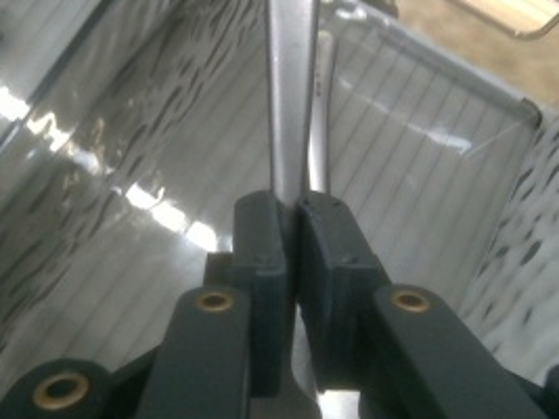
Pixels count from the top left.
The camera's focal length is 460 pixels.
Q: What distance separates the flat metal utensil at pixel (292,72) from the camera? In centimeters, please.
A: About 8.0 centimeters
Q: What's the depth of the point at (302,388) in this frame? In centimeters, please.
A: About 9.5 centimeters
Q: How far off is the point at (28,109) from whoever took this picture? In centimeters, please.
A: About 11.6 centimeters
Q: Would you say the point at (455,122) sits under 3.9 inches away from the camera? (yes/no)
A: No
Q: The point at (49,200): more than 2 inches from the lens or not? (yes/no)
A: Yes
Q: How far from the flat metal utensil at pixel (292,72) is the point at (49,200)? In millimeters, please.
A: About 93 millimeters
